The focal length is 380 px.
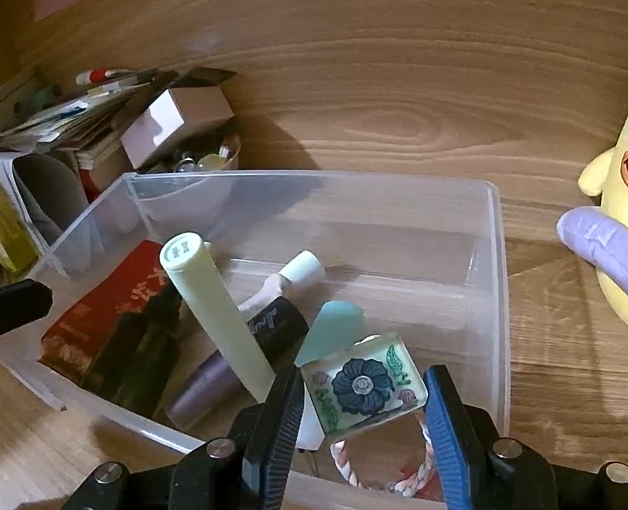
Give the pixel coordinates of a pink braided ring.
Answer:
(398, 475)

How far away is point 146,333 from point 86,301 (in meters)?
0.068

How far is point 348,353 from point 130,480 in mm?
77

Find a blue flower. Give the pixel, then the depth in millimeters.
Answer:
(363, 388), 112 millimeters

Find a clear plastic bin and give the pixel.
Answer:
(497,267)

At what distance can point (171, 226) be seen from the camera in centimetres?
28.5

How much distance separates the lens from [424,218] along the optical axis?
20.7 centimetres

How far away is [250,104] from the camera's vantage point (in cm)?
32.0

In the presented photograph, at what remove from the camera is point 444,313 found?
0.708ft

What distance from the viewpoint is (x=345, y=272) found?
0.254m

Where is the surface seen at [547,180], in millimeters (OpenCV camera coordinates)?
(185, -64, 261)

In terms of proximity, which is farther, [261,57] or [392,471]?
[261,57]

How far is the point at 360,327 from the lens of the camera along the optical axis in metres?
0.171

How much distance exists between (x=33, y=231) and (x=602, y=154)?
47.7cm

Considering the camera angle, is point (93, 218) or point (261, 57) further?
point (261, 57)

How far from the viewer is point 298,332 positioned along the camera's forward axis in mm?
196

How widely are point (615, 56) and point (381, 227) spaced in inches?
8.38

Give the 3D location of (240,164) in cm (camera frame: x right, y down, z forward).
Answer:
(-7.3, -8.8, 36.2)

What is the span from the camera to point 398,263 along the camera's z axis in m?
0.236

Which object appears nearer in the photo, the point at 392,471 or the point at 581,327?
the point at 392,471

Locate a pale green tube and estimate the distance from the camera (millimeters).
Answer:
(219, 318), 134 millimeters
